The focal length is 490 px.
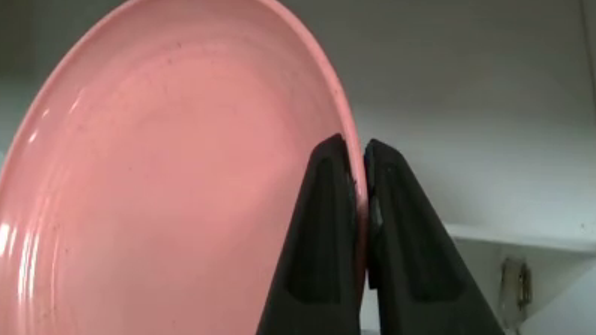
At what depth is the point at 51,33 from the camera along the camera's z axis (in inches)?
16.04

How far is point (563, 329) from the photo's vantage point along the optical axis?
1.086 ft

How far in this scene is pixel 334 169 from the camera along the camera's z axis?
0.10 meters

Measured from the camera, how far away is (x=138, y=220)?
6.72 inches

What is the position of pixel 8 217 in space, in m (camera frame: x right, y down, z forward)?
(-0.109, 0.019, 0.188)

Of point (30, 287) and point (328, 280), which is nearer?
point (328, 280)

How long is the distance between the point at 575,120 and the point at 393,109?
0.378ft

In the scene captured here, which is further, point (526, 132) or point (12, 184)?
point (526, 132)

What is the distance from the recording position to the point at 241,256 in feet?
0.48

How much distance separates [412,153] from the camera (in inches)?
12.05

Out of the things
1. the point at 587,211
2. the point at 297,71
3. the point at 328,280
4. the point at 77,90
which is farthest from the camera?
the point at 587,211

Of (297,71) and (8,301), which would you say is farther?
(8,301)

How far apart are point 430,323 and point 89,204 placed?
146 millimetres

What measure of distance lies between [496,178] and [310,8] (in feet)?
0.63

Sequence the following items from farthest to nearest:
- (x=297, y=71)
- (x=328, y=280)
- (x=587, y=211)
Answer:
(x=587, y=211) → (x=297, y=71) → (x=328, y=280)

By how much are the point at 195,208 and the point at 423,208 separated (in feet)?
0.28

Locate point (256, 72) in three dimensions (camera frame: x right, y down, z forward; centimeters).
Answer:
(-1.2, -2.8, 14.7)

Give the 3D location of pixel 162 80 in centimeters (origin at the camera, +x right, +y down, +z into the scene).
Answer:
(-4.6, -3.0, 16.8)

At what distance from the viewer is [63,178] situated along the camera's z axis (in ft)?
0.62

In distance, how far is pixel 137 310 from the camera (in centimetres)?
16.5

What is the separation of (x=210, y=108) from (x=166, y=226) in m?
0.04

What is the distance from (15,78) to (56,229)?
0.871 ft

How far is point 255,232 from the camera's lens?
145mm
